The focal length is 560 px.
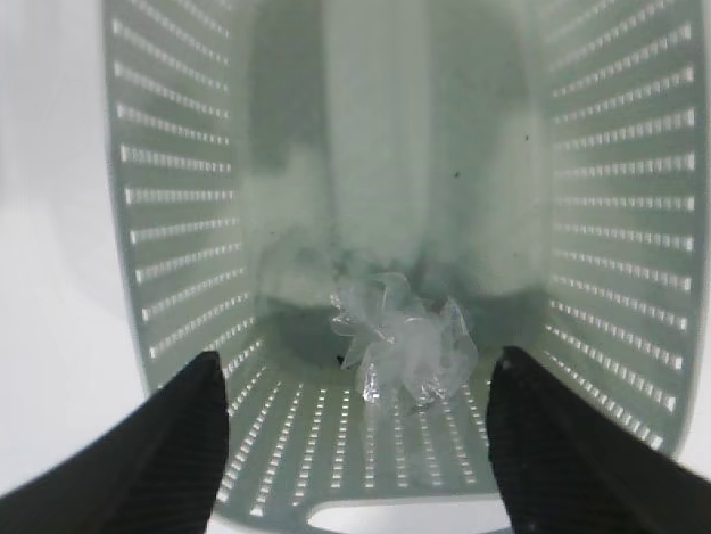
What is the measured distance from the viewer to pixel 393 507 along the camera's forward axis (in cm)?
25.7

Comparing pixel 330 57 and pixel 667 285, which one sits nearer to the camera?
pixel 667 285

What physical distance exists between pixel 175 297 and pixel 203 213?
0.126 feet

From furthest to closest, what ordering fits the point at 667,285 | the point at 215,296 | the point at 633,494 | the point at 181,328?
1. the point at 215,296
2. the point at 181,328
3. the point at 667,285
4. the point at 633,494

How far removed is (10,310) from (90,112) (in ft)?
0.308

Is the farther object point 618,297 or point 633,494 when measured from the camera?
point 618,297

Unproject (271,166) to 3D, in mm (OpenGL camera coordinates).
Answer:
(-36, 42, -235)

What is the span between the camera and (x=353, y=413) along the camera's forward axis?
0.221 meters

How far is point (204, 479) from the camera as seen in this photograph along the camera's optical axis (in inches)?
4.12

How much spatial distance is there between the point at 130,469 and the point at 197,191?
0.138 m

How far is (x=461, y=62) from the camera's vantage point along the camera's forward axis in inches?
8.91

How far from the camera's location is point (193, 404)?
3.85 inches

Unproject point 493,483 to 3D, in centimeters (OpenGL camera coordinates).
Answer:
(4.2, -6.6, -17.3)

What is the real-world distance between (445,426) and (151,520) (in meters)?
0.142

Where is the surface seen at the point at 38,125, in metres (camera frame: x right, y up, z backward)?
(-0.134, 0.060, -0.238)

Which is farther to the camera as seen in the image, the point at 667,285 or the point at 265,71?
the point at 265,71

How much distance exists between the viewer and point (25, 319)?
250 millimetres

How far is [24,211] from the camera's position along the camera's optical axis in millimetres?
243

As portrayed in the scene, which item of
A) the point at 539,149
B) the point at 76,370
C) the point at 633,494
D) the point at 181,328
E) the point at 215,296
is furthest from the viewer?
the point at 76,370

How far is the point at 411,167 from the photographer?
23.3 cm

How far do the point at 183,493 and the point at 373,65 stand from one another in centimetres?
18.3

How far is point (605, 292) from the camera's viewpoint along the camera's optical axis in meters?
0.191

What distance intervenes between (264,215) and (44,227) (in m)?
0.095
